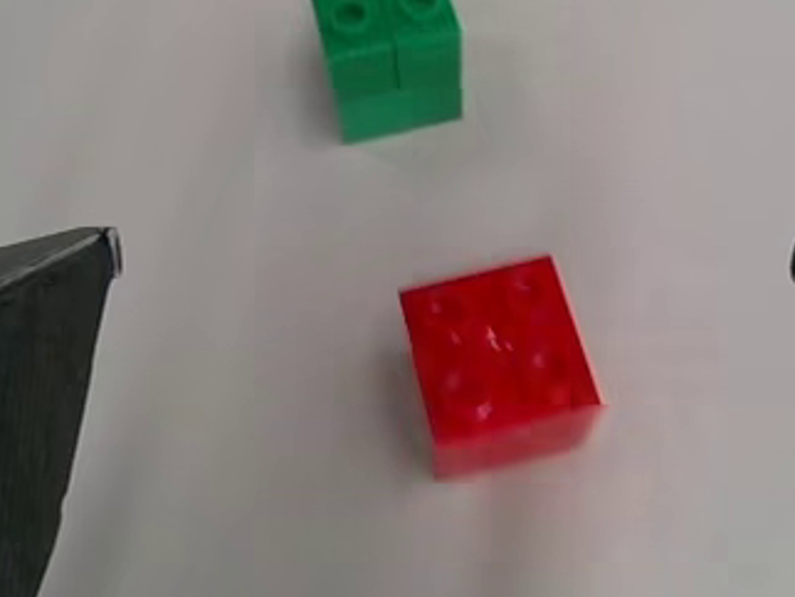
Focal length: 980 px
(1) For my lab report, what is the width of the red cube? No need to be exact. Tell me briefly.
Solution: To fit around the red cube, the fingers should spread 30 millimetres.
